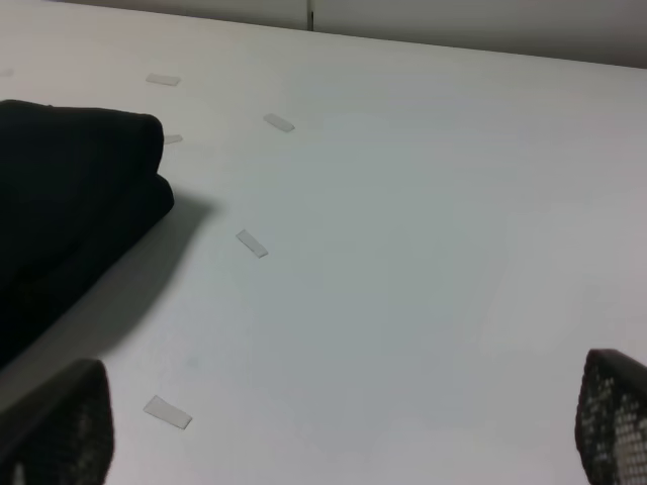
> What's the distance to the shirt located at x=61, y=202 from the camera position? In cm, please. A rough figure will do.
approx. 38 cm
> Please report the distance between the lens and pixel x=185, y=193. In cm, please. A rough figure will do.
approx. 51 cm
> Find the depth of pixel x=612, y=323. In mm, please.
approx. 440 mm
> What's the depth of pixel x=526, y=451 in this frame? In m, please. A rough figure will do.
approx. 0.38 m
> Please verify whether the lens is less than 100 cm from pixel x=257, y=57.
yes
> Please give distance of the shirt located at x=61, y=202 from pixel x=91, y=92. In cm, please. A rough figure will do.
approx. 26 cm
